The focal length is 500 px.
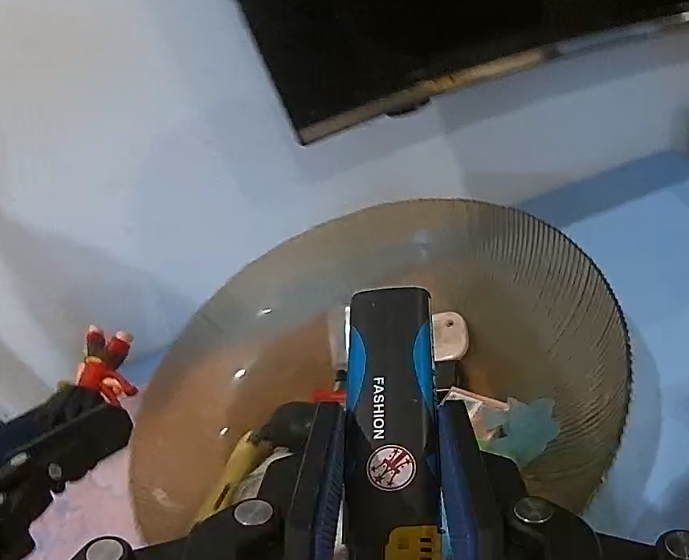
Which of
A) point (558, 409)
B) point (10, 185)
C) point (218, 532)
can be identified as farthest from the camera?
point (10, 185)

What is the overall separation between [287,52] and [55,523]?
38.8cm

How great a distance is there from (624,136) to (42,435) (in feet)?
1.601

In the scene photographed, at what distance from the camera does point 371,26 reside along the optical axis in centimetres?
23.2

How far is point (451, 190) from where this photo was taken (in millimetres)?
415

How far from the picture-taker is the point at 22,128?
32.7 cm

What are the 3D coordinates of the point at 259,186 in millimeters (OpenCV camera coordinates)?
(-69, -75, 391)

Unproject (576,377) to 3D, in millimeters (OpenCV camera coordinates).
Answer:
(113, 48, 220)

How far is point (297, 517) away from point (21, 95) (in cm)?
39.0

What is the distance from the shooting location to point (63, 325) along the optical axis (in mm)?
440

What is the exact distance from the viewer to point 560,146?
1.312 feet

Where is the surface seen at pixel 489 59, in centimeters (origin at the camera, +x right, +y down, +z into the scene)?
(7.8, -12.3, 24.6)

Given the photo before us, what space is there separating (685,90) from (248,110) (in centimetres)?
40.8

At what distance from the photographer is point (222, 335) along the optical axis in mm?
328

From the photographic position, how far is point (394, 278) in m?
0.334

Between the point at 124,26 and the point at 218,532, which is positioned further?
the point at 124,26

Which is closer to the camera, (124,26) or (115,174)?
(124,26)

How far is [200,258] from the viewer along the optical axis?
42.1 cm

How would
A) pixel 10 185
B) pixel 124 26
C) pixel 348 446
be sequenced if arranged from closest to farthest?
pixel 348 446, pixel 124 26, pixel 10 185

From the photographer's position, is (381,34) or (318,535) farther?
(381,34)

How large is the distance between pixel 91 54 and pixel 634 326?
430mm

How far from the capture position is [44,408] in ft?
0.575

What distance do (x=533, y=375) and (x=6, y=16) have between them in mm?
447
